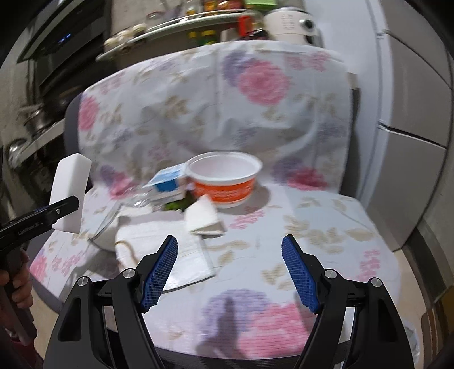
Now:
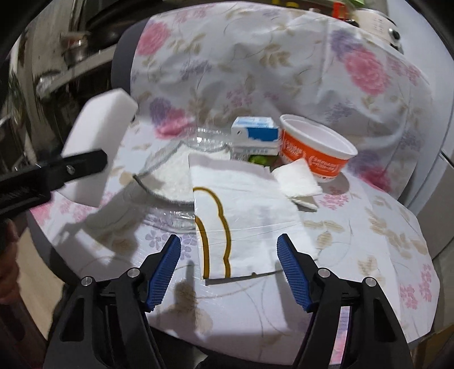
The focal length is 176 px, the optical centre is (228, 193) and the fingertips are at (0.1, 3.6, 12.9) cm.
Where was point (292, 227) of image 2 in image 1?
[189, 256]
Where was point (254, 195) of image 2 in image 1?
[157, 238]
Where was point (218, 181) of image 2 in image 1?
[133, 234]
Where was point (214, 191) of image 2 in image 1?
[128, 242]
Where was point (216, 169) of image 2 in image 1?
[132, 225]
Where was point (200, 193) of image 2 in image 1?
[120, 245]
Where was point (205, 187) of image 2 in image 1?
[122, 240]
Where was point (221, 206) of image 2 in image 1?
[133, 250]
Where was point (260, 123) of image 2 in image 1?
[174, 172]
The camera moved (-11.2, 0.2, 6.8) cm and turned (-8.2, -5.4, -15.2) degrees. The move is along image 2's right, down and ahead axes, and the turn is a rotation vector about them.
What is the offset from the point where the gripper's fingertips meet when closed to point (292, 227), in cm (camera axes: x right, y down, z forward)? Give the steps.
Same point in image 1: (189, 256)
Lens distortion: too large to triangulate
Depth by eye ≈ 17.0 cm
Right of the camera ≈ 6.6 cm
Down from the camera ≈ 3.5 cm
From the fingertips = (right, down, depth) - fingertips = (6.6, 3.5, 17.0) - (0.1, 3.6, 12.9) = (6.5, -0.1, 4.1) cm
If I closed now, would that point be between the fingertips? no
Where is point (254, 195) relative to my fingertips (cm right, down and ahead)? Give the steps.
Same point in image 1: (157, 238)
Lens distortion: too large to triangulate
Depth by eye ≈ 16.9 cm
Right of the camera = (x - centre x) * depth / focal length = (254 - 228) * 16.9 / 176 = 2.5 cm
Down from the camera = (y - centre y) * depth / focal length = (195 - 193) * 16.9 / 176 = 0.2 cm
From the fingertips = (right, down, depth) - fingertips = (2.5, 0.2, 16.9) - (0.1, 3.6, 12.9) = (2.4, -3.4, 4.0) cm
If I closed now, would that point be between the fingertips? no
